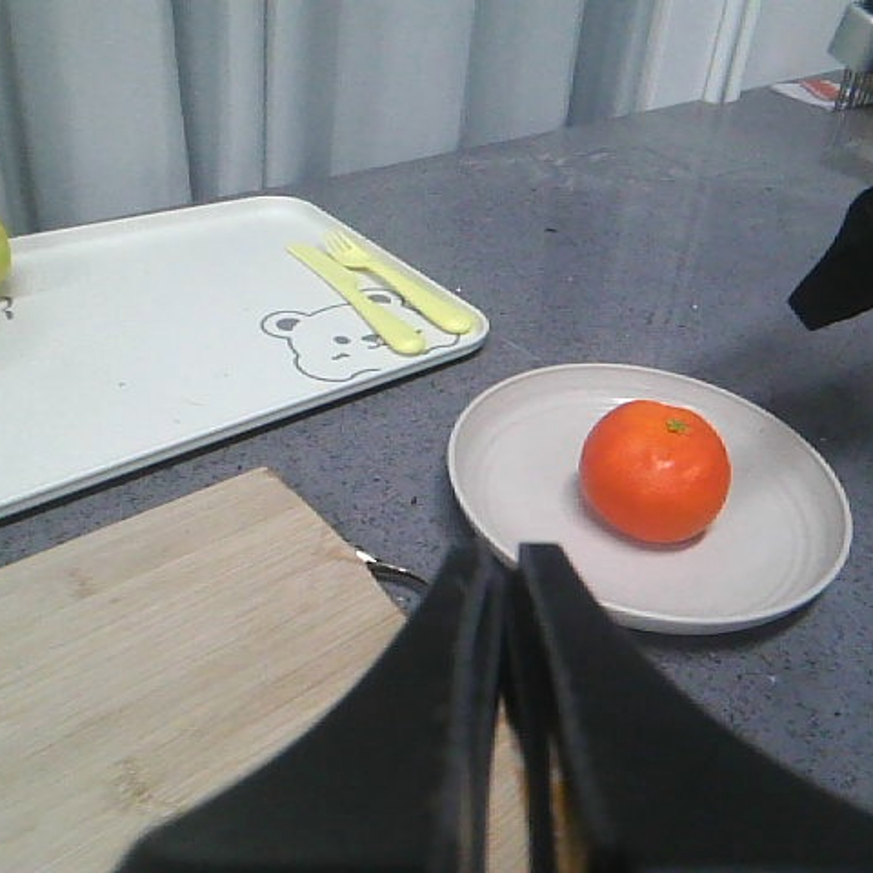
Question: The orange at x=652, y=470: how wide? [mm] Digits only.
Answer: 71

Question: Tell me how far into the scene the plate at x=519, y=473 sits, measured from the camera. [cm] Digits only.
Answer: 46.8

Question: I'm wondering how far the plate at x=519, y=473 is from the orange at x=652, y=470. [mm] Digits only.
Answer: 85

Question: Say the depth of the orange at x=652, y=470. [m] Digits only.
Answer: 0.408

